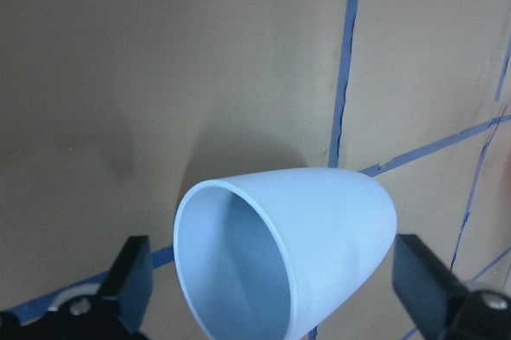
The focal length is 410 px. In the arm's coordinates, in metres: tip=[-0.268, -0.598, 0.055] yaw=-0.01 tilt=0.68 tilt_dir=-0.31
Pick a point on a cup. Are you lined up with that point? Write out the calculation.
Cup: pixel (293, 225)
Spot straight below the gripper: (271, 244)
Gap right in the image ≈ 0.009 m
Gap up in the image ≈ 0.007 m
Image right, in the arm's axes = (cos(yaw), sin(yaw)) = (cos(-0.01), sin(-0.01)) = (1.000, -0.010)
Image up, in the arm's axes = (-sin(yaw), cos(yaw)) = (0.010, 1.000)
Move = gap right * image right + gap up * image up = 0.009 * (1.000, -0.010) + 0.007 * (0.010, 1.000) = (0.009, 0.007) m
New position = tip + move = (-0.268, -0.598) + (0.009, 0.007) = (-0.259, -0.591) m
Length of the move = sqrt(0.009^2 + 0.007^2) = 0.011 m
Lined up (within 0.02 m)? 0.011 < 0.02, so yes
